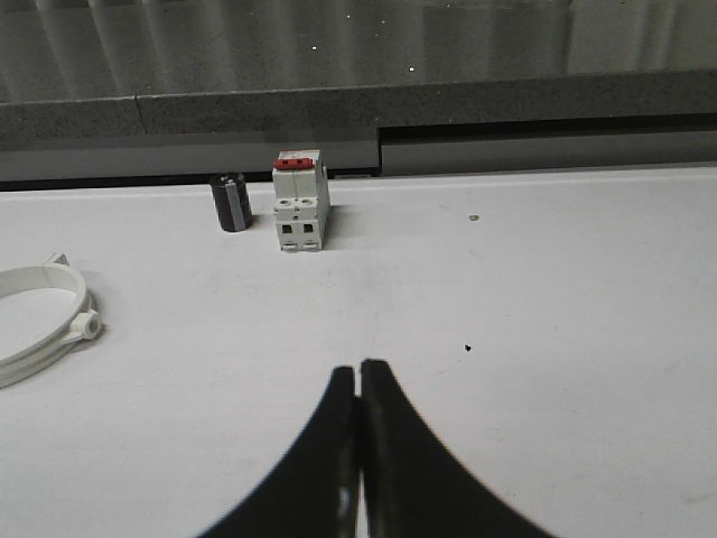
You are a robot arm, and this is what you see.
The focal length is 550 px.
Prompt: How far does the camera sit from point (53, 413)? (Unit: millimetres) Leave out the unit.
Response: 331

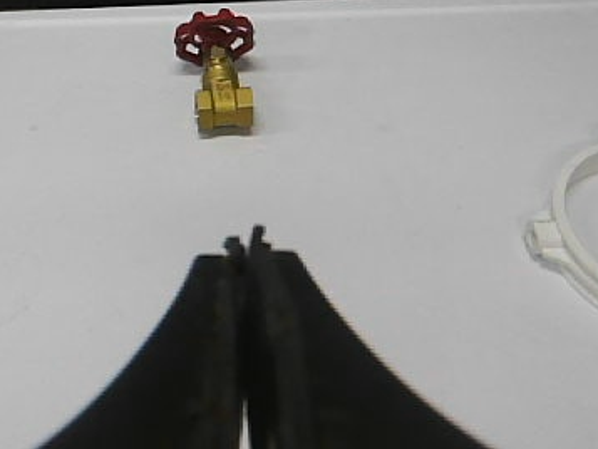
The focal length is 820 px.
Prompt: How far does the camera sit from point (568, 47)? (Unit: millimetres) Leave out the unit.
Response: 575

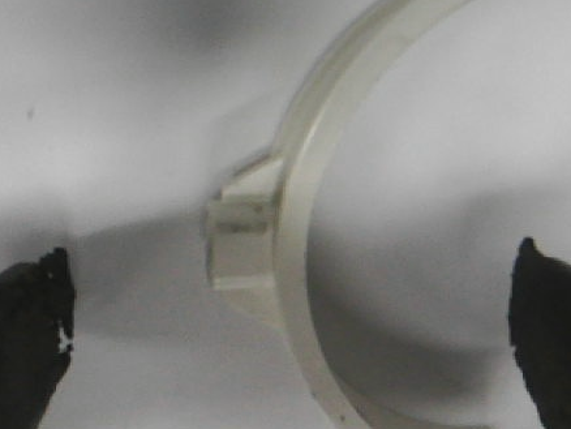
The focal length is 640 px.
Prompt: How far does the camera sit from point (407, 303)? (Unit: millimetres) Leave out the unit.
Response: 155

